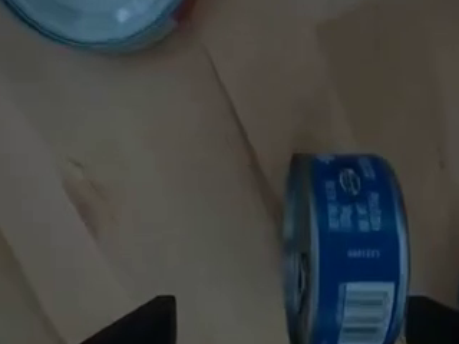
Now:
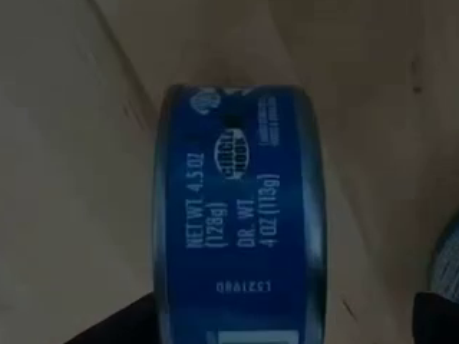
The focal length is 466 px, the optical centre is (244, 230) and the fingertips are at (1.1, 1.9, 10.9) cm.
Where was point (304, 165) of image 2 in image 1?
[392, 189]
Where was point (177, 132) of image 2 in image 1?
[315, 171]
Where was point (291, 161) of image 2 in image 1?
[384, 186]
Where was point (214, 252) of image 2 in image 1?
[345, 234]
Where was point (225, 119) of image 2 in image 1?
[342, 165]
